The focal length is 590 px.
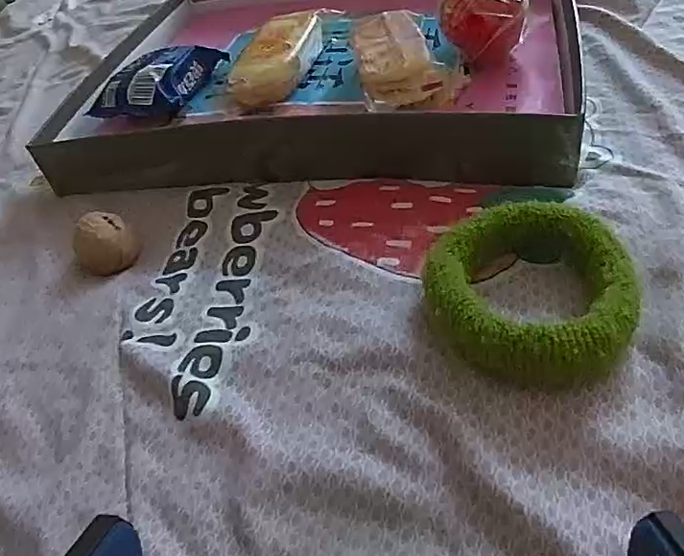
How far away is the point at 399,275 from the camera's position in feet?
0.739

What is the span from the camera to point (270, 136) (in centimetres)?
27.5

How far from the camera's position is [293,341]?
0.210 meters

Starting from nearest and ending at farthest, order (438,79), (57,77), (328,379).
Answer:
(328,379), (438,79), (57,77)

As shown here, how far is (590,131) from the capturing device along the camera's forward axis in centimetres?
27.7

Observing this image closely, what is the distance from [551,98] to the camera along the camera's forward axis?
288 mm

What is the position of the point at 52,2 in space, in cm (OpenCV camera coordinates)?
(-38.2, -37.0, 64.8)

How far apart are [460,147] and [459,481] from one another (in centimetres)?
15.2

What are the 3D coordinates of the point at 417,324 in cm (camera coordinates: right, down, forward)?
(2.6, 1.6, 20.1)

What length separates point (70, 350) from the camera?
9.18 inches

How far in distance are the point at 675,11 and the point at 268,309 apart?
364mm

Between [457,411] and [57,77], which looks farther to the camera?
[57,77]

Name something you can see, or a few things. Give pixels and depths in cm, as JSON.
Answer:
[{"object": "blue snack packet", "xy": [155, 82], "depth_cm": 33.9}, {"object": "red wrapped ball", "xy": [483, 13], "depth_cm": 28.8}]

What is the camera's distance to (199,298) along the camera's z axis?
0.242 metres

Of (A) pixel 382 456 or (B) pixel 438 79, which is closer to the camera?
(A) pixel 382 456

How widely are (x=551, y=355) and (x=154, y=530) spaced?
13.2 centimetres

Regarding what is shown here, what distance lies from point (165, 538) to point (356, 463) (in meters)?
0.064

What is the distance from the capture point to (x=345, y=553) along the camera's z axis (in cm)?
14.9
